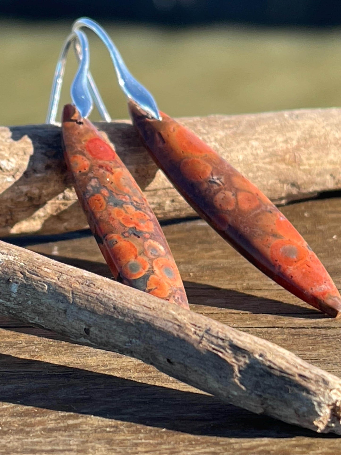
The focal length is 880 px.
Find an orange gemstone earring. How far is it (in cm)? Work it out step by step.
Location: (112, 192)
Endpoints: (62, 49), (169, 301)
Size in pixels = √((169 − 62)² + (301 − 49)²) = 274 px
True size ≈ 4.6 cm
Distance = focal length × true size ÷ size in pixels = 880 × 4.6 ÷ 274 = 14.8 cm
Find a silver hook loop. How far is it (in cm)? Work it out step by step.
Location: (121, 70)
Endpoints: (83, 17), (157, 119)
Size in pixels = √((157 − 83)² + (119 − 17)²) = 126 px
True size ≈ 2.4 cm
Distance = focal length × true size ÷ size in pixels = 880 × 2.4 ÷ 126 = 16.8 cm
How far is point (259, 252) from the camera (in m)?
0.143
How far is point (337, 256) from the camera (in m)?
0.159
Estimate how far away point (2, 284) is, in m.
0.126
